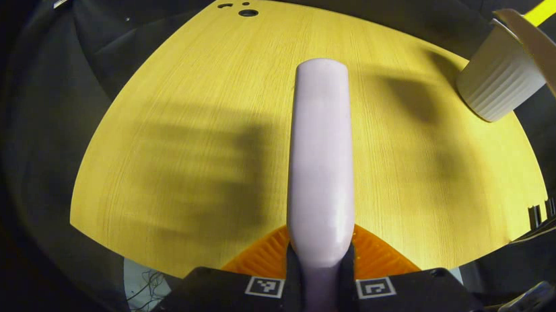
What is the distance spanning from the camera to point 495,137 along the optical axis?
33.6 centimetres

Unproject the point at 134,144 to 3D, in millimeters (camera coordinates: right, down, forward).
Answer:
(-209, -10, 260)

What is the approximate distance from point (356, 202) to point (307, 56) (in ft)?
1.036

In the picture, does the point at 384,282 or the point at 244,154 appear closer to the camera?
the point at 384,282

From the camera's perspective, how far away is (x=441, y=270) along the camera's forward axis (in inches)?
2.44

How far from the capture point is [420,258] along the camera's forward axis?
8.59 inches

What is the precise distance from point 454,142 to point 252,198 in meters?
0.378

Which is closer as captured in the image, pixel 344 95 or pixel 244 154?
pixel 344 95

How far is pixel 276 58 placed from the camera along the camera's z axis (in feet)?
1.187

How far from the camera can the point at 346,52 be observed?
1.296 feet

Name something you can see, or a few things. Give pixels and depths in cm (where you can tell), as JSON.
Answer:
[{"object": "small pale broom", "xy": [320, 150], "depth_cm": 11.5}, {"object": "yellow desktop", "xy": [190, 150], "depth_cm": 26.7}, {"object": "bin", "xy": [500, 76]}, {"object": "dustpan", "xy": [544, 53]}]

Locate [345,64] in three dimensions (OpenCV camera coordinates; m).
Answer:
(0.131, -0.207, 0.376)

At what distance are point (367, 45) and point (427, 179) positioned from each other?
38.4cm

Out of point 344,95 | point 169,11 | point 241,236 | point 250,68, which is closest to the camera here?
point 344,95

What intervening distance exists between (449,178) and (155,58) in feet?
1.960

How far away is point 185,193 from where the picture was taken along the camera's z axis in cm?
24.2

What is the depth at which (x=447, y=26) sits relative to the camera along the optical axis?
0.398 meters

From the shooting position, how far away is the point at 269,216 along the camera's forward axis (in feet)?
0.789
